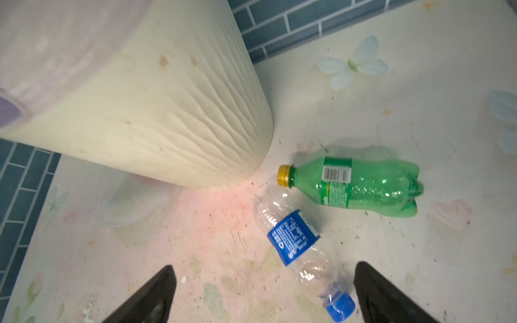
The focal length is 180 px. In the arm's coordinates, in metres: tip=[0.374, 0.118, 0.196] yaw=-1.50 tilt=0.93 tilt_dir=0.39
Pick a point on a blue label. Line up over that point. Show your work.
Blue label: at (293, 236)
Where the gripper would land: (305, 261)
Gap right in the picture ≈ -0.010 m
Gap up in the picture ≈ 0.025 m
Picture right, in the arm's axes = (cos(yaw), sin(yaw)) = (cos(-1.50), sin(-1.50)) = (0.071, -0.997)
Picture up, in the arm's axes = (-sin(yaw), cos(yaw)) = (0.997, 0.071)
Move = gap right × picture right + gap up × picture up = -0.010 × (0.071, -0.997) + 0.025 × (0.997, 0.071) = (0.024, 0.012) m
Target = tip + move = (0.374, 0.118) + (0.024, 0.012) = (0.398, 0.130) m
Distance to move = √(0.024² + 0.012²) = 0.027 m
Lined up before moving (within 0.02 m)? 0.027 ≥ 0.02, so no
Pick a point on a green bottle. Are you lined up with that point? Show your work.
Green bottle: at (379, 186)
Where the gripper would land: (305, 261)
Gap right in the picture ≈ 0.088 m
Gap up in the picture ≈ 0.069 m
Picture right, in the arm's axes = (cos(yaw), sin(yaw)) = (cos(-1.50), sin(-1.50)) = (0.071, -0.997)
Picture up, in the arm's axes = (-sin(yaw), cos(yaw)) = (0.997, 0.071)
Move = gap right × picture right + gap up × picture up = 0.088 × (0.071, -0.997) + 0.069 × (0.997, 0.071) = (0.075, -0.083) m
Target = tip + move = (0.374, 0.118) + (0.075, -0.083) = (0.449, 0.035) m
Distance to move = √(0.075² + (-0.083)²) = 0.112 m
Lined up (within 0.02 m)? 0.112 ≥ 0.02, so no
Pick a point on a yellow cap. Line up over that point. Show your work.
Yellow cap: at (284, 168)
Where the gripper would land: (305, 261)
Gap right in the picture ≈ -0.019 m
Gap up in the picture ≈ 0.111 m
Picture right, in the arm's axes = (cos(yaw), sin(yaw)) = (cos(-1.50), sin(-1.50)) = (0.071, -0.997)
Picture up, in the arm's axes = (-sin(yaw), cos(yaw)) = (0.997, 0.071)
Move = gap right × picture right + gap up × picture up = -0.019 × (0.071, -0.997) + 0.111 × (0.997, 0.071) = (0.109, 0.027) m
Target = tip + move = (0.374, 0.118) + (0.109, 0.027) = (0.483, 0.145) m
Distance to move = √(0.109² + 0.027²) = 0.112 m
Lined up before moving (within 0.02 m)? 0.112 ≥ 0.02, so no
